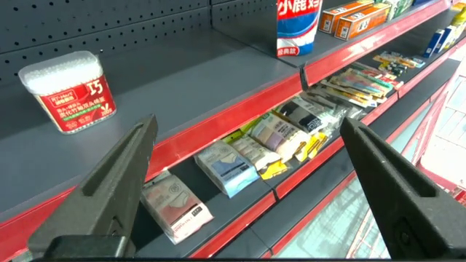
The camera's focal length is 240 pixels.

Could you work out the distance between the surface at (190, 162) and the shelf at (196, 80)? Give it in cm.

46.2 cm.

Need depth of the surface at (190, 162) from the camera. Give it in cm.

84.7 cm.

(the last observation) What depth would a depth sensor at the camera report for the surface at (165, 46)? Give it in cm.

57.1 cm.

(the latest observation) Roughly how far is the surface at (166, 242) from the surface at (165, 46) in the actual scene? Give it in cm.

50.9 cm.

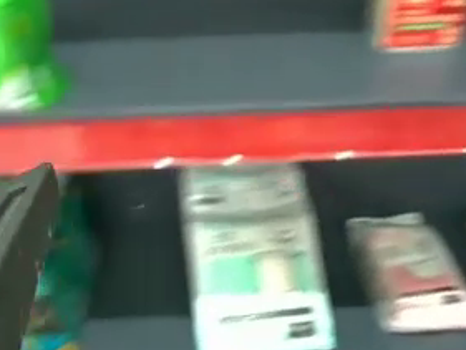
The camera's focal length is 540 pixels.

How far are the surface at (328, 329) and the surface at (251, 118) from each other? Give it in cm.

39.5 cm.

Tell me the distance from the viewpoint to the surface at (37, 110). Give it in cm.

43.0 cm.

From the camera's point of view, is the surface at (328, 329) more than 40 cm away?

Yes.

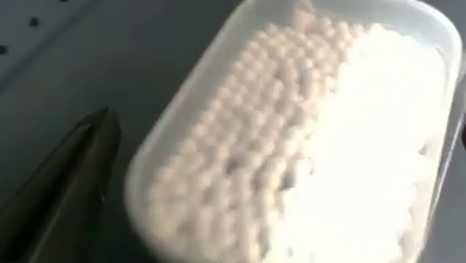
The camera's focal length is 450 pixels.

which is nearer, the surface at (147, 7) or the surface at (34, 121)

The surface at (34, 121).

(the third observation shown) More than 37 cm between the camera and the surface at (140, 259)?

No.

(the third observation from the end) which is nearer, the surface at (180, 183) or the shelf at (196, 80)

The shelf at (196, 80).

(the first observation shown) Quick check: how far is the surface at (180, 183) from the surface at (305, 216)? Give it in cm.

68.5 cm.

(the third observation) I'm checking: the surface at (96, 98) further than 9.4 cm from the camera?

Yes.

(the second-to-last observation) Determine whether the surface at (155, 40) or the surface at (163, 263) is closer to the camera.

The surface at (155, 40).

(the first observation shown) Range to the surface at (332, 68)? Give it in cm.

51.6 cm.

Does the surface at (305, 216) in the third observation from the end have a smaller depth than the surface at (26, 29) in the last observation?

No.

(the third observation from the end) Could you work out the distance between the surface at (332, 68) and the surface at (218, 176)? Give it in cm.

44.1 cm.

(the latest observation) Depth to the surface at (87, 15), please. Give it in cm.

27.9 cm.

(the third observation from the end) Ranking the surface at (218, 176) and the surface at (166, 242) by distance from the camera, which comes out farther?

The surface at (218, 176).

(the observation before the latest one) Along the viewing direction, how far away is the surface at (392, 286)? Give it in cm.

76.7 cm.

